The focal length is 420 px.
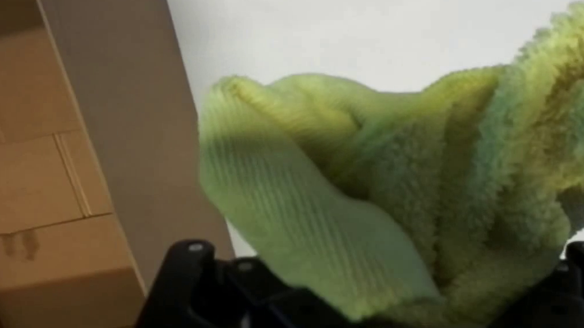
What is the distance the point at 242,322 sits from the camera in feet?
0.368

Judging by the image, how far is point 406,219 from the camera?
115mm

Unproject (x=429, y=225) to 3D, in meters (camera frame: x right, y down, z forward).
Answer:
(0.038, 0.017, 0.116)

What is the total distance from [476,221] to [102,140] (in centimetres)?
29.6

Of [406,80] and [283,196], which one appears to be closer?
[283,196]

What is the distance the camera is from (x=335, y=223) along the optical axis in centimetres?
10.5

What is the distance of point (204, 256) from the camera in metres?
0.121

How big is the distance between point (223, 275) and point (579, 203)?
0.098 metres

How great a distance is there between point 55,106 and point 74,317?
1.002 feet

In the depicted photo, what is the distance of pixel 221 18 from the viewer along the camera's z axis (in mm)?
496

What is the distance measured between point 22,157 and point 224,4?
31.5cm

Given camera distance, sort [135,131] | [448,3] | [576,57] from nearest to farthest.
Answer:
[576,57] → [135,131] → [448,3]

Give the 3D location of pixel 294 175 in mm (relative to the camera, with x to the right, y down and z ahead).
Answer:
(1, 3, 112)

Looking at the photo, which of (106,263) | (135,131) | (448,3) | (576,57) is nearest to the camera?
(576,57)

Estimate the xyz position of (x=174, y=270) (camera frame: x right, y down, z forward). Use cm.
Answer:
(-3.2, 2.9, 11.4)

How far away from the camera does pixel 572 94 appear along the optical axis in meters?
0.106

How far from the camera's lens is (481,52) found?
19.82 inches

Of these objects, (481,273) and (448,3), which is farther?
(448,3)

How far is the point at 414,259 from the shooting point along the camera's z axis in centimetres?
10.4

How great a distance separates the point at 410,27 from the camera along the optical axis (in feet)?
1.629

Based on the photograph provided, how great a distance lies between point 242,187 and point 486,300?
0.216 ft

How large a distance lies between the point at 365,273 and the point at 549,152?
0.190 feet

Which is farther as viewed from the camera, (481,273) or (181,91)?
(181,91)
